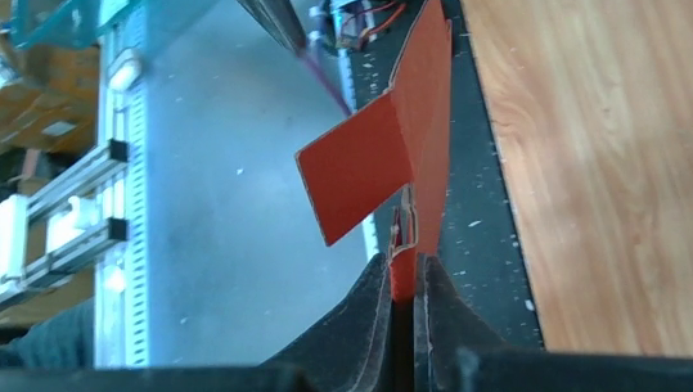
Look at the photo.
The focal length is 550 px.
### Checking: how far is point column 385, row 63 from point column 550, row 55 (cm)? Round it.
15 cm

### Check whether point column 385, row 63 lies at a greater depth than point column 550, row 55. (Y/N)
Y

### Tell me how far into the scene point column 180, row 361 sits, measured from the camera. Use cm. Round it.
61 cm

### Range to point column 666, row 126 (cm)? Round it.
32 cm

